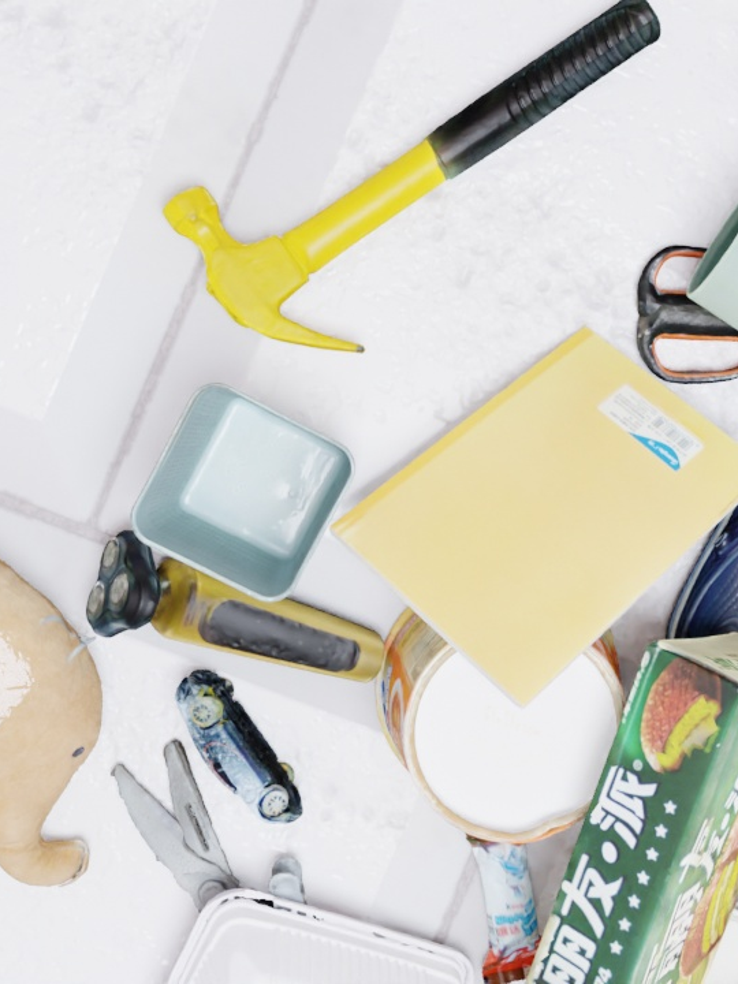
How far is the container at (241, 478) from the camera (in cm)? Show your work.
Opposite edges: (163, 453), (321, 535)
Actual size: about 9.7 cm
Size in the image = sqrt((321 - 163)^2 + (535 - 453)^2) = 178 px
Focal length: about 1250 px
Distance from the camera = focal length * actual size / size in the image = 1250 * 9.7 / 178 = 68.1 cm
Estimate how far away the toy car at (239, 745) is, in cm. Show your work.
Opposite edges: (188, 674), (289, 822)
Actual size: about 10.3 cm
Size in the image = sqrt((289 - 188)^2 + (822 - 674)^2) = 179 px
Distance from the camera = focal length * actual size / size in the image = 1250 * 10.3 / 179 = 71.9 cm
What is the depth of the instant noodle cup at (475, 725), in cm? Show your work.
Opposite edges: (378, 698), (624, 698)
Actual size: about 13.9 cm
Size in the image = 624 - 378 = 246 px
Distance from the camera = focal length * actual size / size in the image = 1250 * 13.9 / 246 = 70.6 cm
